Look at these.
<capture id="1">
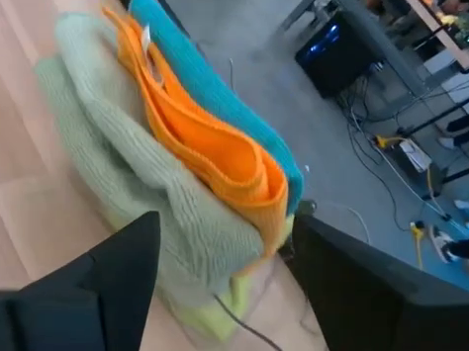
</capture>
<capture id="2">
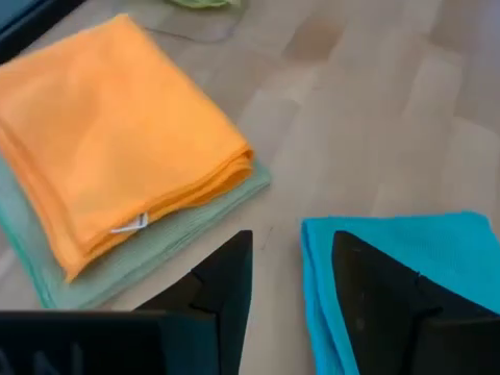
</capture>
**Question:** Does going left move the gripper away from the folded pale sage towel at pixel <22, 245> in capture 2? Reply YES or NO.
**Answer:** NO

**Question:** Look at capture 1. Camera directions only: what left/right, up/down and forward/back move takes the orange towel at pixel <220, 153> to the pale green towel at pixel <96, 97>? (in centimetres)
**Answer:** Left: 6.2cm, up: 3.0cm, forward: 1.7cm

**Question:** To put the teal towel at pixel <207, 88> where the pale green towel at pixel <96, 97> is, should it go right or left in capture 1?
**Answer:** Left

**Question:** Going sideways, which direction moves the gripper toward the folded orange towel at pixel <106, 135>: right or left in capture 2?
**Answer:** Left

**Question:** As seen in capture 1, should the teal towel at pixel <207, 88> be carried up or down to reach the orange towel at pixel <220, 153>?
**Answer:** Down

